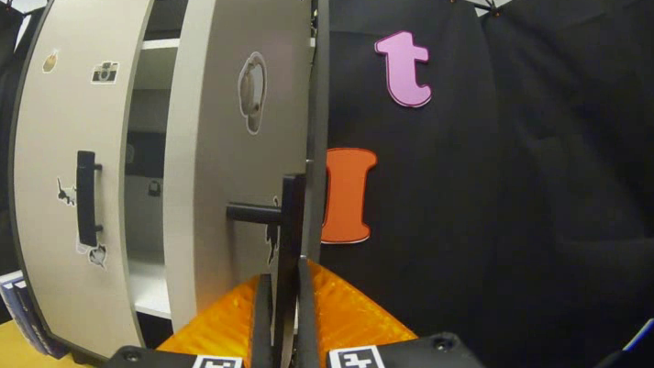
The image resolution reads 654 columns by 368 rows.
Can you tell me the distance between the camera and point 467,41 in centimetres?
89.2

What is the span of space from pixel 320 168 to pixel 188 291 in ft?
0.876

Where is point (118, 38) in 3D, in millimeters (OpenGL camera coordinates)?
(-311, 246, -310)

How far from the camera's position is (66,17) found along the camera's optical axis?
28.7 cm

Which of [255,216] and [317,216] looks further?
[317,216]

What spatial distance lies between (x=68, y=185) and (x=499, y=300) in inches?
47.13

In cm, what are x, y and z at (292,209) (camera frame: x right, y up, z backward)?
(-1.4, -1.2, -11.7)

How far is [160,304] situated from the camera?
1.291 feet

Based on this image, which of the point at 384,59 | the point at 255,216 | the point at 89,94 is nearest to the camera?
the point at 255,216

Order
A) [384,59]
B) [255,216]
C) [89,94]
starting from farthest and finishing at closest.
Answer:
[384,59], [89,94], [255,216]

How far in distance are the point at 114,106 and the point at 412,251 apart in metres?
0.895

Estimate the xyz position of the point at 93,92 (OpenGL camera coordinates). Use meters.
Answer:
(-0.341, 0.145, -0.311)

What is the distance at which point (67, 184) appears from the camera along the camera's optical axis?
1.043ft

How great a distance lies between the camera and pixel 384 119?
883mm

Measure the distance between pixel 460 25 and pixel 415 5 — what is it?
0.659 ft

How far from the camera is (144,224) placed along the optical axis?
629 millimetres

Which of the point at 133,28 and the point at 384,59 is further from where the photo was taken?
the point at 384,59

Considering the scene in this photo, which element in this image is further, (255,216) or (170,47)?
(170,47)

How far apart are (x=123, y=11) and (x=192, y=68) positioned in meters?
0.424

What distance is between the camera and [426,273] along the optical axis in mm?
900

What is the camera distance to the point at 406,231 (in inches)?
35.40

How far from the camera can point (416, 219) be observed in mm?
899

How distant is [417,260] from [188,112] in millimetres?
929
